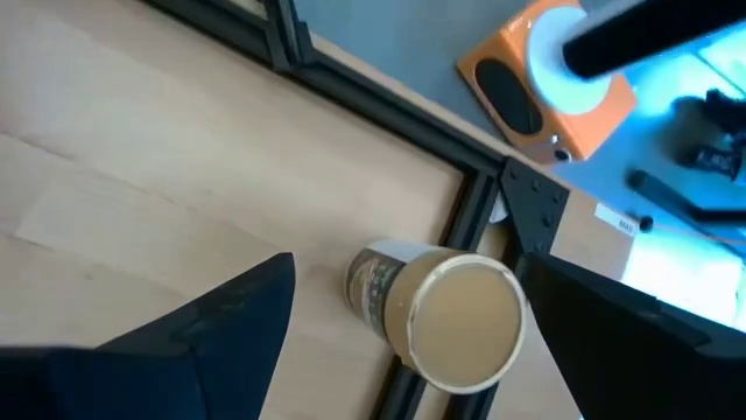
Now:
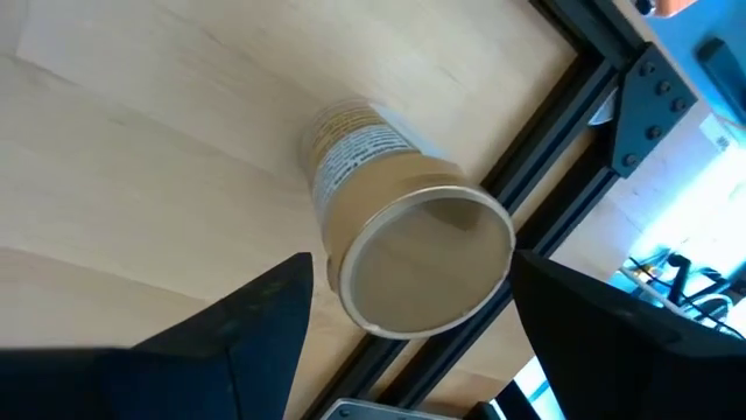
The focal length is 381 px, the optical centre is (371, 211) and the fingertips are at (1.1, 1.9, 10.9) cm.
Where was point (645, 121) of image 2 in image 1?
[537, 213]
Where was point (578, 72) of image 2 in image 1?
[467, 186]
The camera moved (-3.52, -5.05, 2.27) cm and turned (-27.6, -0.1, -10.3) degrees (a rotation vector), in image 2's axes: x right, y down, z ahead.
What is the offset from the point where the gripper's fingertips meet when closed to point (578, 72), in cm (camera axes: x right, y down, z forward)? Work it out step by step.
Same point in image 1: (467, 186)
Lens distortion: small
With the camera's turn undone = (467, 186) rotated by (27.6, 0.1, 10.3) degrees = (504, 2)
Shift in x = 504 - 578 = -74 px
Pixels from centre = 504 - 371 = 133 px
Depth = (focal length * move right - pixels from centre * move ahead) / shift = (381 * (-3.52) - 133 * 2.27) / (-74) = (-1341.12 - 301.91) / (-74) = -1643.03 / (-74) = 22.2 cm
Right of the camera = (x - centre x) * depth / focal length = (578 - 371) * 22.2 / 381 = 12.1 cm
Down from the camera = (y - centre y) * depth / focal length = (72 - 211) * 22.2 / 381 = -8.1 cm
From the fingertips = (right, down, depth) - fingertips = (12.1, -8.1, 22.2) - (1.1, 1.9, 10.9) = (11.0, -10.0, 11.3) cm
Between the fingers? no
